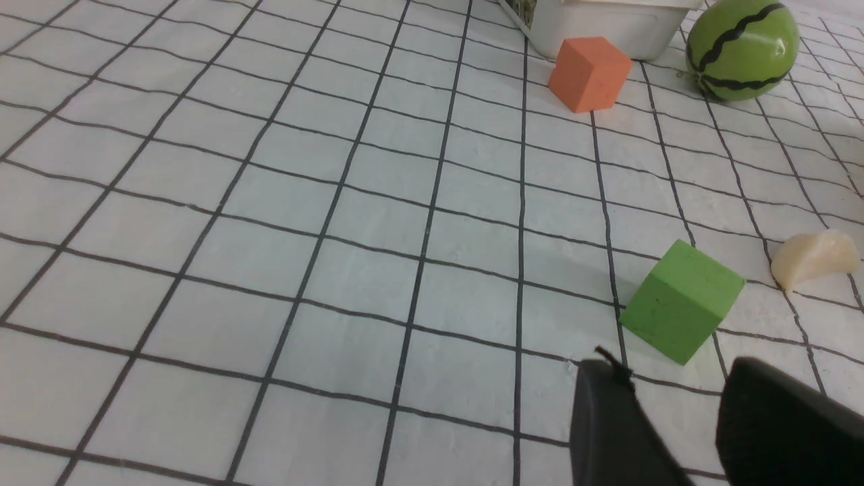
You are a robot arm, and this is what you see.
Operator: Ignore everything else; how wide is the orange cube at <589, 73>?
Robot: About 4.9 cm.
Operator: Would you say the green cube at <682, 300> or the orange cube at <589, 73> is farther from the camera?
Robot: The orange cube.
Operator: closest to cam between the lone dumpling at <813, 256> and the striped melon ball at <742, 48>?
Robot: The lone dumpling.
